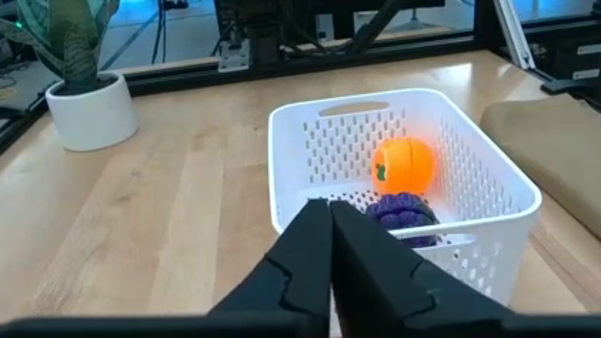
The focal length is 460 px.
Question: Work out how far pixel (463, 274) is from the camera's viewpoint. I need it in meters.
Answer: Pixel (463, 274) lies at roughly 0.265 m from the camera.

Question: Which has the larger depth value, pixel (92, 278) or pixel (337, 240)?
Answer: Seen from the camera, of pixel (92, 278) and pixel (337, 240) the further one is pixel (92, 278).

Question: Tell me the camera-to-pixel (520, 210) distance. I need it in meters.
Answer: The camera is separated from pixel (520, 210) by 0.269 m.

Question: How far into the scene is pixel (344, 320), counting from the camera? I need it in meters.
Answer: In this image, the depth of pixel (344, 320) is roughly 0.093 m.

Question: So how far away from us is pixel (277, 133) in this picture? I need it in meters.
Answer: In camera coordinates, pixel (277, 133) has a depth of 0.387 m.

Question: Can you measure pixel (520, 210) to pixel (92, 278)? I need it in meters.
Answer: Measured point to point, pixel (520, 210) and pixel (92, 278) are 0.311 m apart.

